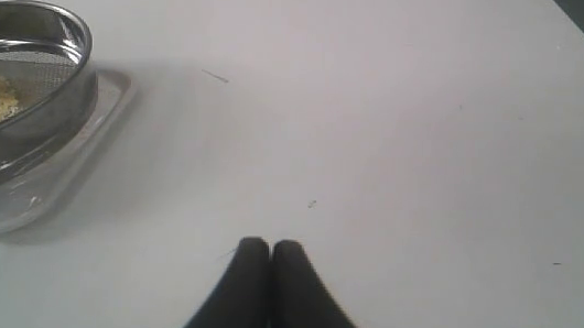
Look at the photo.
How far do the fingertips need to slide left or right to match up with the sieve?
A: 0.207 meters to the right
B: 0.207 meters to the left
B
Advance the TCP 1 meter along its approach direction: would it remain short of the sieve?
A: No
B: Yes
A
